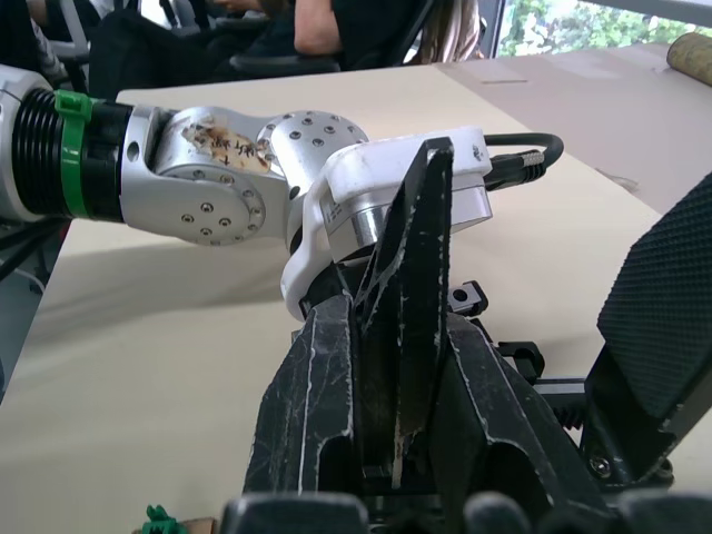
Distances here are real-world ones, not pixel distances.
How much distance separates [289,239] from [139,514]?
124 millimetres

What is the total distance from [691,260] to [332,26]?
3.512 ft

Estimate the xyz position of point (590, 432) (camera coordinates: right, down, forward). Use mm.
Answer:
(58, 42, 108)

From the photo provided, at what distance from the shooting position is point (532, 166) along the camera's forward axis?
0.481 feet

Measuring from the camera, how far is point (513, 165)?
143 millimetres

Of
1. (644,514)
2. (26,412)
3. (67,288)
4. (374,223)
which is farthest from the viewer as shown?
(67,288)

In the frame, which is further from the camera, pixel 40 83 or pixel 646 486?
pixel 40 83

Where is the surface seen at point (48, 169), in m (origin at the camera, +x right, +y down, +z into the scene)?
(-0.133, -0.041, 0.187)

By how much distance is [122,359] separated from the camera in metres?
0.206

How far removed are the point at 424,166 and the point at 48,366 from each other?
0.714ft

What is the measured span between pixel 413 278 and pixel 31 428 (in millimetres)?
193

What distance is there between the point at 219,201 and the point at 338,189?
10.1cm

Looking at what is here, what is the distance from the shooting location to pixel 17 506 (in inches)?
6.08

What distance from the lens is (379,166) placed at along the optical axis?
0.116 metres

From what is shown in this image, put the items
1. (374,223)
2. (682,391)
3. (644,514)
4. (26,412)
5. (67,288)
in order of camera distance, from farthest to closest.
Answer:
(67,288), (26,412), (374,223), (682,391), (644,514)

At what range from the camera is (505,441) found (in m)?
0.057

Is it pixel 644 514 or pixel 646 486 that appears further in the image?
pixel 646 486

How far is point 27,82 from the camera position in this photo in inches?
7.33

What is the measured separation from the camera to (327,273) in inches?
6.62

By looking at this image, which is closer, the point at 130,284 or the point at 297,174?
the point at 297,174

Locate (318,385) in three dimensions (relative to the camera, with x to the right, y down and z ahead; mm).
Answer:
(-5, 17, 62)

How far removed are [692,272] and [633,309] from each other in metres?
0.017

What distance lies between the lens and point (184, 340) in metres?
0.216
